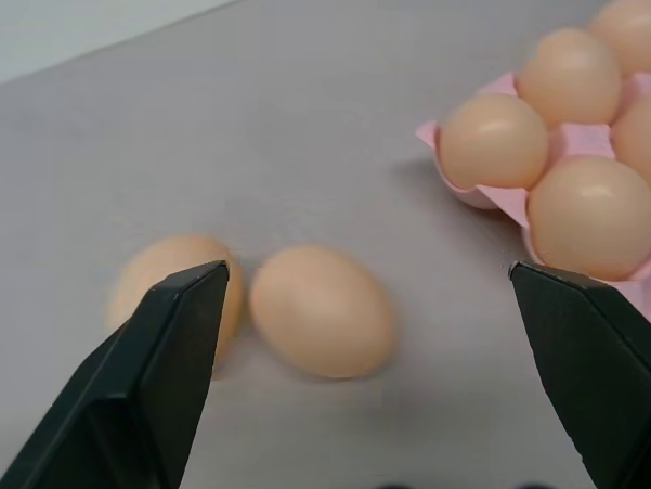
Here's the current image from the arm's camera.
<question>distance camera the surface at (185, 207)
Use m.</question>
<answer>0.182</answer>
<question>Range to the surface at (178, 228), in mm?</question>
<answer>176</answer>
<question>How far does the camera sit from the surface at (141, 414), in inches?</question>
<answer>2.4</answer>
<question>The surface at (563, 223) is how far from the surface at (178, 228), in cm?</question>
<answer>14.2</answer>
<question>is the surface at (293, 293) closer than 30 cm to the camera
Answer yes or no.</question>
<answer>Yes</answer>
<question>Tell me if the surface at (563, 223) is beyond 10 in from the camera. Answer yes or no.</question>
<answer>No</answer>
